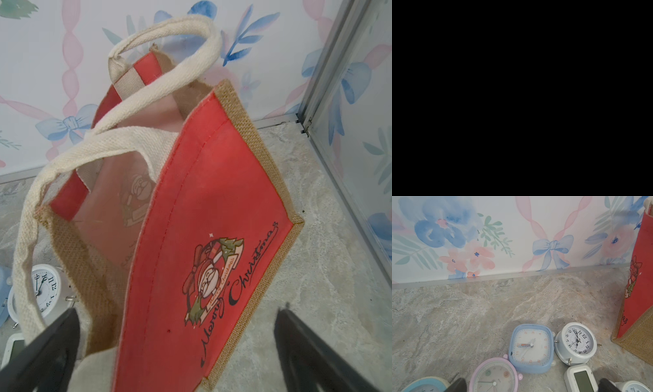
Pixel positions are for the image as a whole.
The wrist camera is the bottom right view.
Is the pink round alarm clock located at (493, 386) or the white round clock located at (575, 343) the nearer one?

pink round alarm clock

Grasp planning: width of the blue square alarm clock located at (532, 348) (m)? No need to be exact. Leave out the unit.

0.09

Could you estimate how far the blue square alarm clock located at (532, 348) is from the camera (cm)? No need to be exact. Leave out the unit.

28

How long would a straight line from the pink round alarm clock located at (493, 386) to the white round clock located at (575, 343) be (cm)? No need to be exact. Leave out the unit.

18

